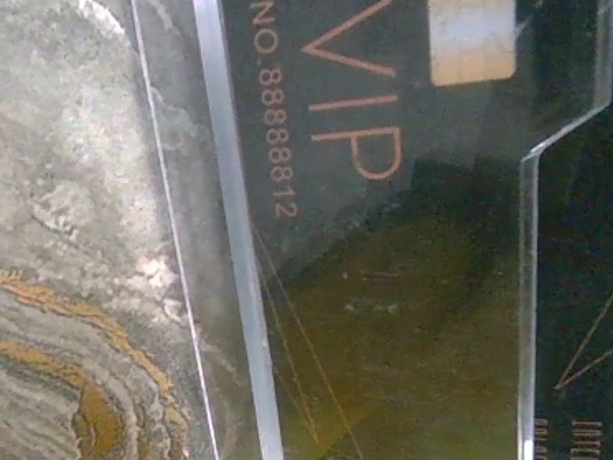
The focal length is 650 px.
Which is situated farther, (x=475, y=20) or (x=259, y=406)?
(x=259, y=406)

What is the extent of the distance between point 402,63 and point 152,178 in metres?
0.033

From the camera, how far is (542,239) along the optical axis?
0.243 ft

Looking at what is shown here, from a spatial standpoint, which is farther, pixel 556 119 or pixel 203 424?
pixel 203 424

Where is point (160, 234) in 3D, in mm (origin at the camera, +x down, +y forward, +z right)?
(1, 82, -19)

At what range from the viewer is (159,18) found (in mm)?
80

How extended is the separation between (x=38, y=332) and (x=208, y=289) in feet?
0.084

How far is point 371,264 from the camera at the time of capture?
0.079 metres

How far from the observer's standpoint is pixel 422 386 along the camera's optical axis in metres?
0.082

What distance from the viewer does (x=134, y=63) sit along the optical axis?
77 mm

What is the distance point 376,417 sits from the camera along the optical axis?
85mm

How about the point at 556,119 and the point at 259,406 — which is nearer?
the point at 556,119

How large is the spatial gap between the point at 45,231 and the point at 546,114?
0.055m

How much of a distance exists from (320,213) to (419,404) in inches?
1.10

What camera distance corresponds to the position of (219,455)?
94 millimetres

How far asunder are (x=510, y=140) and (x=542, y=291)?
0.058 ft

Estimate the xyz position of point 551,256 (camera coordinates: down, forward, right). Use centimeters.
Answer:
(0.3, 7.4, 2.7)

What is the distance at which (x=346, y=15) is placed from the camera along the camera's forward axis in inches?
2.82

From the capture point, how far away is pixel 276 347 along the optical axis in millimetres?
88

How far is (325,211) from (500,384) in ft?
0.099

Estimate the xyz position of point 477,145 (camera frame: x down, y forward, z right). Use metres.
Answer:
(-0.009, 0.072, 0.018)
